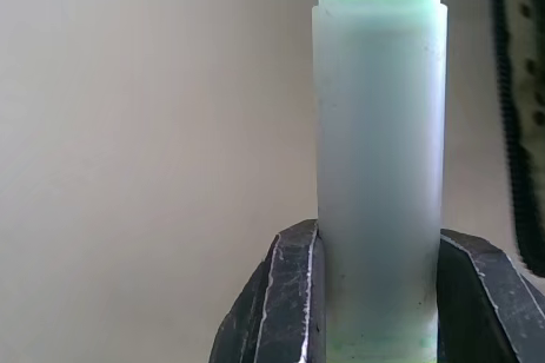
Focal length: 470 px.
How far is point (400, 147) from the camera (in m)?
0.08
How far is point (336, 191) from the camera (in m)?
0.09
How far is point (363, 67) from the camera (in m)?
0.08
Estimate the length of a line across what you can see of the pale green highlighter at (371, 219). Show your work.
Actual size ≈ 2.3 cm
Endpoints: (319, 219), (440, 219)
Size in pixels = 440 − 319 = 121 px
